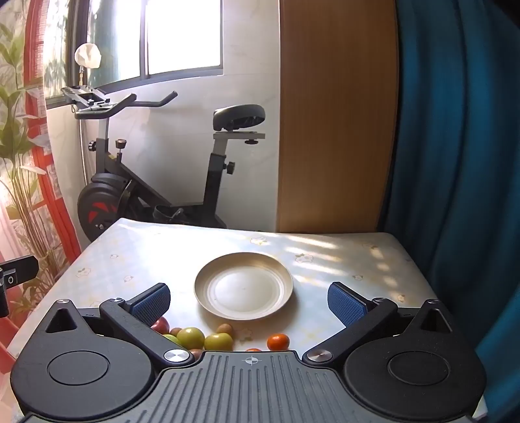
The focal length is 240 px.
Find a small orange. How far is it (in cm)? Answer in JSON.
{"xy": [279, 341], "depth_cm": 34.2}
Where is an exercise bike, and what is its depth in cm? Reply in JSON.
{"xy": [114, 194], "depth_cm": 103.0}
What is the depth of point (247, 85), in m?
1.021
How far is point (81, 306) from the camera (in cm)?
41.5
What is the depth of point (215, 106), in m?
1.088
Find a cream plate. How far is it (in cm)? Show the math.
Location: (239, 285)
Opposite edges: (194, 286), (292, 286)
Span in pixels = 292 - 194 = 98 px
Real span ≈ 19.2 cm
Distance from the camera = focal length · real span / span in pixels = 240 · 19.2 / 98 = 47.0 cm
